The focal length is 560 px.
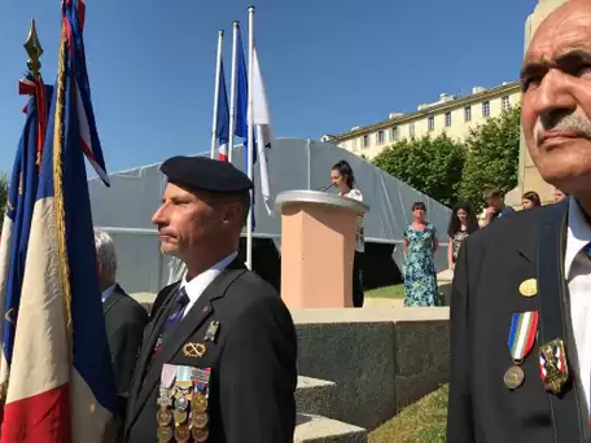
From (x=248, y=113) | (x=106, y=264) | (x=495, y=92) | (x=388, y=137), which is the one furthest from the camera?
(x=388, y=137)

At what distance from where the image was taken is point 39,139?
10.9 ft

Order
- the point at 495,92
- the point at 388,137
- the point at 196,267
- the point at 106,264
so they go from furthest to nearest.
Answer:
the point at 388,137 → the point at 495,92 → the point at 106,264 → the point at 196,267

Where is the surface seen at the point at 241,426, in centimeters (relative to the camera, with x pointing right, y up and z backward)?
(-19, -75, -206)

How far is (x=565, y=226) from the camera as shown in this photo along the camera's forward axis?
1.35m

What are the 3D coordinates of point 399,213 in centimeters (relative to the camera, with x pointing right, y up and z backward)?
(449, 36, -2411)

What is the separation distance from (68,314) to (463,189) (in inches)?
1656

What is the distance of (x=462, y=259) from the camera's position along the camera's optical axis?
1.53 metres

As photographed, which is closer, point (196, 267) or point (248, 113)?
point (196, 267)

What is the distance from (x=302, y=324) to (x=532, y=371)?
3276mm

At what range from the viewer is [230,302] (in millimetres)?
2352

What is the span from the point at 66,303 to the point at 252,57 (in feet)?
31.3

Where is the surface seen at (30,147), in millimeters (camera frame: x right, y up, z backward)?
(-1540, 434, -3347)

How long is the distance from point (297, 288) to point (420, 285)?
157 centimetres

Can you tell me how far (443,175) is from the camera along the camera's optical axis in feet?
150

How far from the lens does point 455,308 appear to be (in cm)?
150

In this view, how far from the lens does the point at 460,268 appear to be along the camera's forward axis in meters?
1.52

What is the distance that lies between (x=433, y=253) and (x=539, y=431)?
6088 millimetres

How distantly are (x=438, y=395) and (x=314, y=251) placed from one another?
2.40 meters

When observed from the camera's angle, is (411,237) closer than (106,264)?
No

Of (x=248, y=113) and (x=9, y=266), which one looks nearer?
(x=9, y=266)

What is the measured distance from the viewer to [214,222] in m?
2.60

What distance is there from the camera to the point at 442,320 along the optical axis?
206 inches
